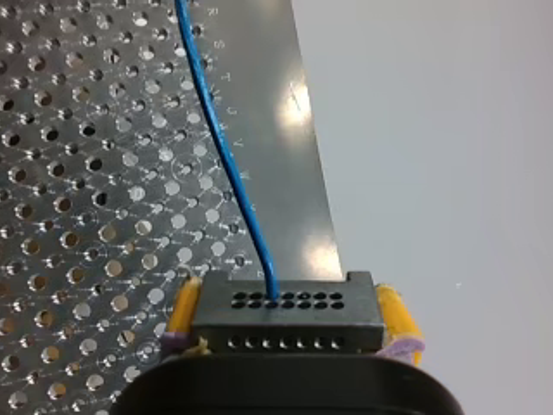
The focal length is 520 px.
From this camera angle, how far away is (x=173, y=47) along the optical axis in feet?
1.018

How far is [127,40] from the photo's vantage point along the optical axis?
1.008 ft

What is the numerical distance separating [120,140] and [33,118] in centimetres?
4.7

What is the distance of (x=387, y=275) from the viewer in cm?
34.1

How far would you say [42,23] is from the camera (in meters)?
0.297

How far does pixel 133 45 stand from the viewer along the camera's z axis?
30.6 cm

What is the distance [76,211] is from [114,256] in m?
0.032

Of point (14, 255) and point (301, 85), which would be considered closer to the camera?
point (14, 255)

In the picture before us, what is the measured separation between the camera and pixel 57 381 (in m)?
0.283

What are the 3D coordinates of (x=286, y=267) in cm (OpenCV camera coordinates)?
(0.6, 3.6, 31.3)

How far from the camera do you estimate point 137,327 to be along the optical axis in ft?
0.961

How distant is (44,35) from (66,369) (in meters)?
0.185

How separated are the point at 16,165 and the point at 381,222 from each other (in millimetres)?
221

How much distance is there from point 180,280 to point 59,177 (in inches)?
3.47

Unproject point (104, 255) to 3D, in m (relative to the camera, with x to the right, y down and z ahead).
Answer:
(-0.096, 0.027, 0.293)

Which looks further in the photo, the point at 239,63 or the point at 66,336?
the point at 239,63

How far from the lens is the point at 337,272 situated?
12.62 inches

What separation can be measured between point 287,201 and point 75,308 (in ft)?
0.443

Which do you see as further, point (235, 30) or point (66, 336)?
point (235, 30)

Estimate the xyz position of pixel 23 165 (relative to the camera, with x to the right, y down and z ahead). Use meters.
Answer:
(-0.139, -0.023, 0.288)

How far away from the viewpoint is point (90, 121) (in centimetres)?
29.7
